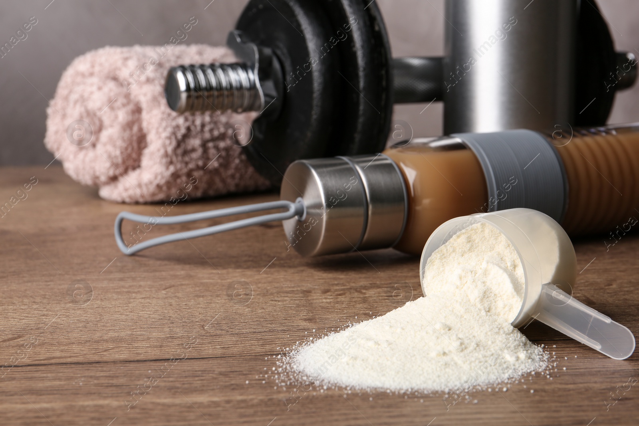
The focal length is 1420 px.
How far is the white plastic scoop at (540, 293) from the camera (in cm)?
58.9
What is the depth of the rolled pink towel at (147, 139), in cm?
82.3
